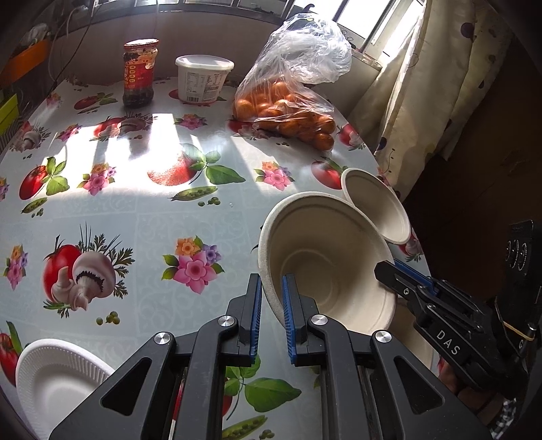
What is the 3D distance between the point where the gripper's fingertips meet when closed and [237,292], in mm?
70

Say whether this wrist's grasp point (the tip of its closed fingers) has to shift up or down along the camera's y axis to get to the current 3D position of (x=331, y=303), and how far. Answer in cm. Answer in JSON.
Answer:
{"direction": "down", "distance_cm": 3.6}

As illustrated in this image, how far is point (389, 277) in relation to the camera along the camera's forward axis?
5.96 inches

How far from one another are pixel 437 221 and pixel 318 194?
0.90m

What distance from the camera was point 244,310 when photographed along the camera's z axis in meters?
0.09

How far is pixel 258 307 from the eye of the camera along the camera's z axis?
0.305 feet

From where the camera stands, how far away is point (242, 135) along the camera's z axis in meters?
0.32

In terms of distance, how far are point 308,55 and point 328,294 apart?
347mm

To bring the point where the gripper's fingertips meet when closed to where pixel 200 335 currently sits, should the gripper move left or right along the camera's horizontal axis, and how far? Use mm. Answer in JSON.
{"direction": "left", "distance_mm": 27}

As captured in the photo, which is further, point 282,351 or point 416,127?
point 416,127

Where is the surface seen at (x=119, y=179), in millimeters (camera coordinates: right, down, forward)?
(-187, -60, 205)

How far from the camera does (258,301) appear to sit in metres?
0.10

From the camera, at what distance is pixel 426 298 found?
0.353ft

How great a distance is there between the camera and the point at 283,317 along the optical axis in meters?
0.11

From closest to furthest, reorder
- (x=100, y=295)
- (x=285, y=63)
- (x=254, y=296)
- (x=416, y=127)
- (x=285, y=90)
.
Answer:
(x=254, y=296) → (x=100, y=295) → (x=285, y=63) → (x=285, y=90) → (x=416, y=127)

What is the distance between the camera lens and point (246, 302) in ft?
0.31

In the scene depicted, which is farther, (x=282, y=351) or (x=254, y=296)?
(x=282, y=351)

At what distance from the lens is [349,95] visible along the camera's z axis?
0.58 metres

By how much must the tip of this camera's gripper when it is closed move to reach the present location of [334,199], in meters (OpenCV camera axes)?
(0.057, -0.059, 0.046)

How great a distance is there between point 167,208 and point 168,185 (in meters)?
0.04

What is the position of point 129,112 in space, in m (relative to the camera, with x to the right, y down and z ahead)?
(-0.260, -0.212, 0.277)

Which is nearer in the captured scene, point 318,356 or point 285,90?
point 318,356

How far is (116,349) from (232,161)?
267mm

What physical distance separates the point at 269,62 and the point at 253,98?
7.7 centimetres

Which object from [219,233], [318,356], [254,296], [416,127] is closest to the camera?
[318,356]

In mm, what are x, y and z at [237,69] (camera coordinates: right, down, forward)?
(-90, -437, 452)
